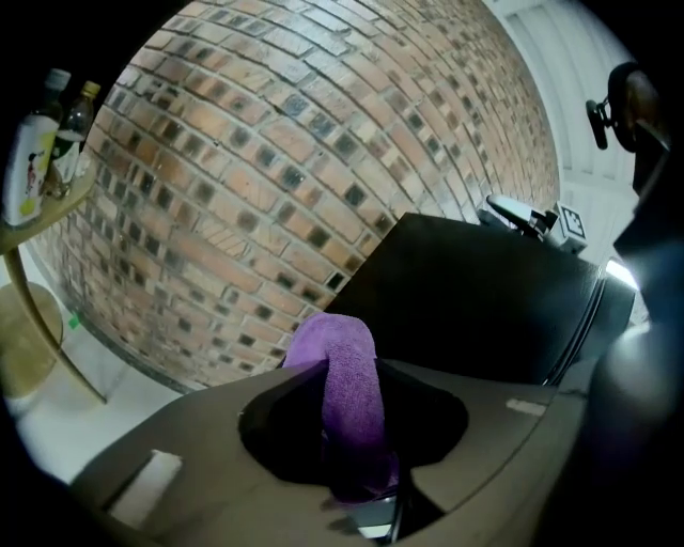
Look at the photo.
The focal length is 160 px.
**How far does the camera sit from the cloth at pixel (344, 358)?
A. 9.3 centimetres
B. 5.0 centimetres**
A.

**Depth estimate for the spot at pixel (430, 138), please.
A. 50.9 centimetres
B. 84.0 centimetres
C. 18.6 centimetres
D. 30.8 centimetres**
D.

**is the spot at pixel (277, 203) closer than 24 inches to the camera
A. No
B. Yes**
B.

